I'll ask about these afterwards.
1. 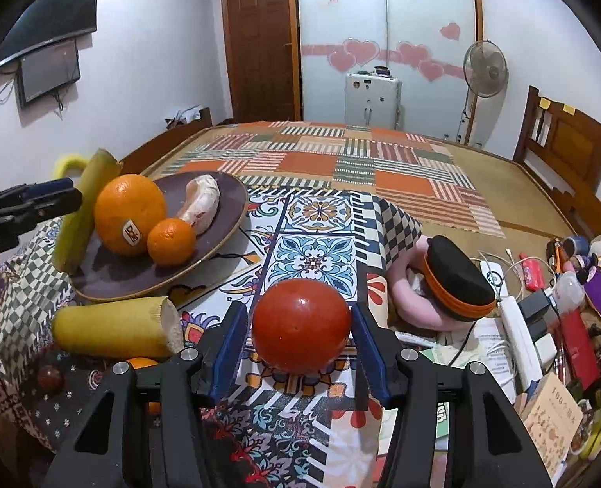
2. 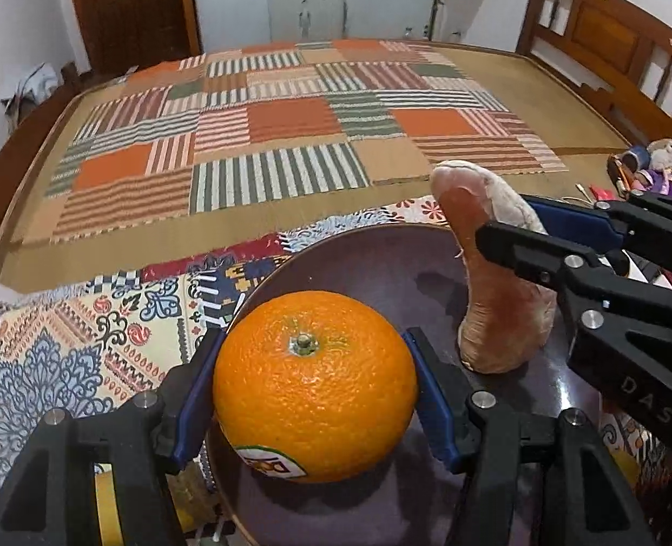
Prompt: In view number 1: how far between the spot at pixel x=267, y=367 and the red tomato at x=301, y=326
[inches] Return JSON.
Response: {"answer_in": 1.8}

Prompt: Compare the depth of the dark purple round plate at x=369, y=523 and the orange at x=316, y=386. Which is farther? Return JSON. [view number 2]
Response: {"answer": "dark purple round plate"}

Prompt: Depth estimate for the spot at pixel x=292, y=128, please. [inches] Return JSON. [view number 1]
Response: {"answer_in": 42.2}

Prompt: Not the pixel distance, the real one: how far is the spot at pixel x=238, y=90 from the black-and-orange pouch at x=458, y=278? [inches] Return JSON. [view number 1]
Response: {"answer_in": 113.1}

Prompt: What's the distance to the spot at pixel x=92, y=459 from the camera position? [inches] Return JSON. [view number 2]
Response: {"answer_in": 2.2}

